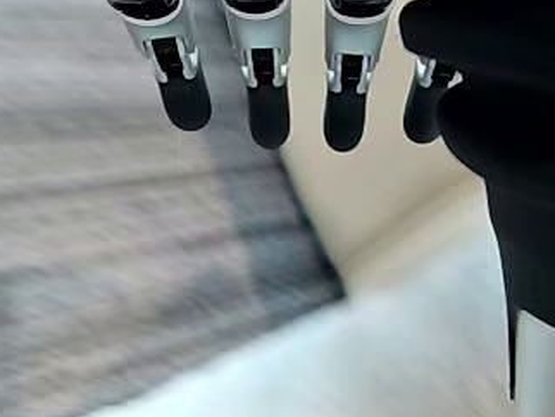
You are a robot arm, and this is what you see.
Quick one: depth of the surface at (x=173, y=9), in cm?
13.6 cm.
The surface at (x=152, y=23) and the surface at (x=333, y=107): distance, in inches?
2.8 in.
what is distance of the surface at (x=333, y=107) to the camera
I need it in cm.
18.5 cm.
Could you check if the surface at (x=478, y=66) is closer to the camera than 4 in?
Yes.
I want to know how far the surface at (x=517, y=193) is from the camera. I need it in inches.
2.3 in.
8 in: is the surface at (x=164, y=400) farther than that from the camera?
Yes.
